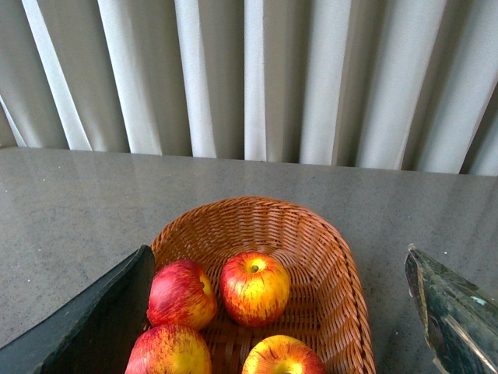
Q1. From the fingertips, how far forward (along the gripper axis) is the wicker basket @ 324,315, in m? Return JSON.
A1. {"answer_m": 0.138}

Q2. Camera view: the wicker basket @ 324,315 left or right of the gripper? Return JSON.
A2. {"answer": "right"}

